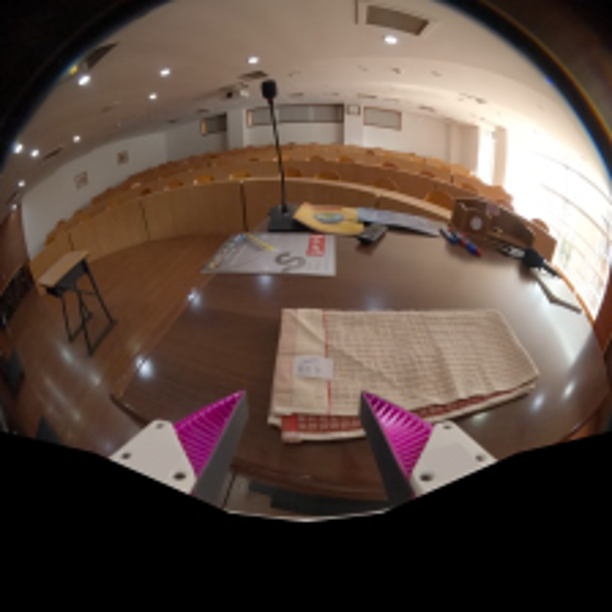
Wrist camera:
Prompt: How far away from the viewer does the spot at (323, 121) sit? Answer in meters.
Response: 5.277 meters

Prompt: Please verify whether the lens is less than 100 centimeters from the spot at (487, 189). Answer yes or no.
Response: No

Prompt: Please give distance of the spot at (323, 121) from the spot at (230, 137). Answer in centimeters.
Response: 278.1 centimeters

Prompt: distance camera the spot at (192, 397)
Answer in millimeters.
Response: 248 millimeters

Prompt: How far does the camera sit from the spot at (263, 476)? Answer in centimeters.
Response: 18.7 centimeters

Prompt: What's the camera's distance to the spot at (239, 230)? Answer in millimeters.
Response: 2958 millimeters

